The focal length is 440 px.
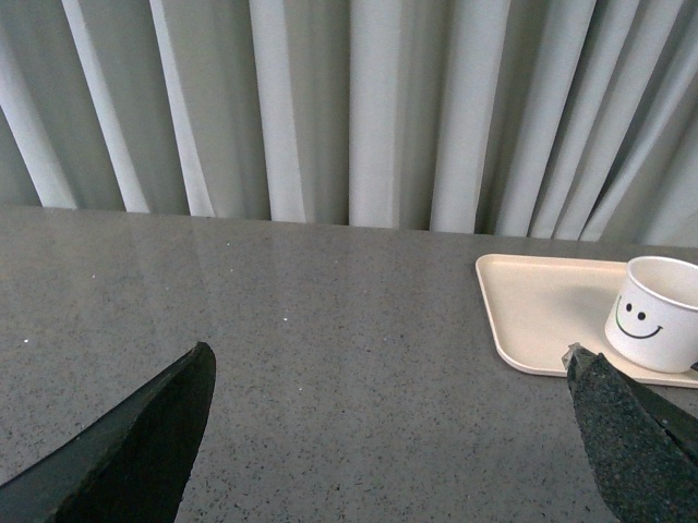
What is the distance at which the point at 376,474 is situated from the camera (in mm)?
329

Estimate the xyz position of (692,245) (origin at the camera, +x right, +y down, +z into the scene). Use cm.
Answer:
(52.0, -3.4, 65.1)

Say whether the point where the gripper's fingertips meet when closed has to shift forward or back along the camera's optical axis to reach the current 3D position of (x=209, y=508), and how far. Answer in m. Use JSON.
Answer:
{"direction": "forward", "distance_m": 0.203}

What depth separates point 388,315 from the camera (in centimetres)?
49.8

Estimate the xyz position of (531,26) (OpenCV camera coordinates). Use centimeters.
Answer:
(22.2, -29.2, 52.1)

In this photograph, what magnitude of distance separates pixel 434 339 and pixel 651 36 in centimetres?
41.5

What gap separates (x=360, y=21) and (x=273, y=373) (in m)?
0.422

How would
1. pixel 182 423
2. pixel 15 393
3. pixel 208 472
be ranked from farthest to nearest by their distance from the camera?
pixel 15 393
pixel 208 472
pixel 182 423

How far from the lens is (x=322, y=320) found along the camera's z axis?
48.8 cm

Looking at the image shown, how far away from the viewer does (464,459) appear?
0.342m

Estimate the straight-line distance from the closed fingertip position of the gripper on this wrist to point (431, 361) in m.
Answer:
0.348

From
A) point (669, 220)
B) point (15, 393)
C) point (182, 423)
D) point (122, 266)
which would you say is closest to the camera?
point (182, 423)

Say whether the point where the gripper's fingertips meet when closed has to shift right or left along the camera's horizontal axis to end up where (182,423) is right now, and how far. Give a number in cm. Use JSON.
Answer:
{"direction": "left", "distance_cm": 4.1}

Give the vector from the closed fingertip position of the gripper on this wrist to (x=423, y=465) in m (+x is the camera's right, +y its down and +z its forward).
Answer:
(0.050, 0.132, 0.234)

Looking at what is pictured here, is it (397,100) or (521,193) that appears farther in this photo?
(521,193)

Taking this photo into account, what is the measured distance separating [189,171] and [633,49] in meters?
0.597

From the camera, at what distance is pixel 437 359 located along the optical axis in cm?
43.7

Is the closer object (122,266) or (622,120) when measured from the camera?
(622,120)

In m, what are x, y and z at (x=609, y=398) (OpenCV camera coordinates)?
(0.050, 0.025, 0.083)

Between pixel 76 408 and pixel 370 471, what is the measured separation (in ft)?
0.859

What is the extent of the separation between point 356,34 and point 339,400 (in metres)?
0.433

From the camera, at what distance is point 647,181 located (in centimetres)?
61.3

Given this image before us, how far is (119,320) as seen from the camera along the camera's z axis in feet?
1.586

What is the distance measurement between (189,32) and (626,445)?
62.1 cm

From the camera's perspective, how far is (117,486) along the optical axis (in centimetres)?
6.5

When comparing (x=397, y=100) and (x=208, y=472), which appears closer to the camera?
(x=208, y=472)

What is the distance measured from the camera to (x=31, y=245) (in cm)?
63.3
